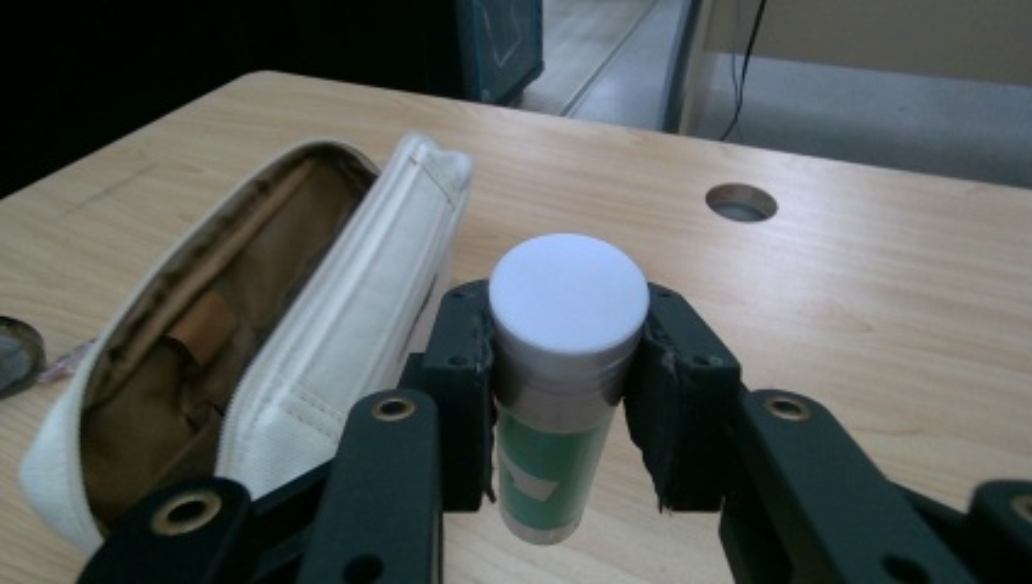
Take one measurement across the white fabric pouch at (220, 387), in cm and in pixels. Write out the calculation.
Actual span ≈ 18.2 cm
Opposite edges: (83, 547), (432, 144)
Span in the image = √((432 − 83)² + (547 − 144)²) = 533 px
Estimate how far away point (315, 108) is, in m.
0.528
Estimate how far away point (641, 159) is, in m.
0.429
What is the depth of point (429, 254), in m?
0.202
